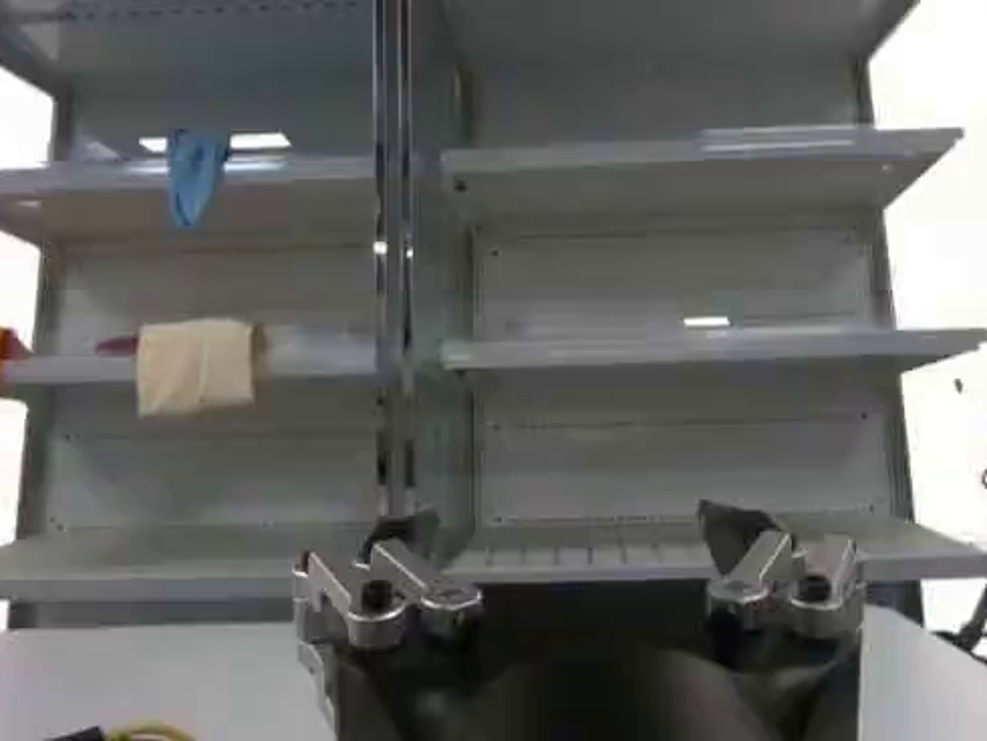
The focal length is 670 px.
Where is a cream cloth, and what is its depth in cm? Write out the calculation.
Position in the image: (194, 353)
Edge pixels: (137, 367), (252, 367)
Span in the image = 252 - 137 = 115 px
True span: about 19.4 cm
Depth = focal length * true span / span in the image = 670 * 19.4 / 115 = 113.0 cm
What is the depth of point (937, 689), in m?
0.45
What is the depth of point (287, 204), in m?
1.28
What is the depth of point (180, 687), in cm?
48.3
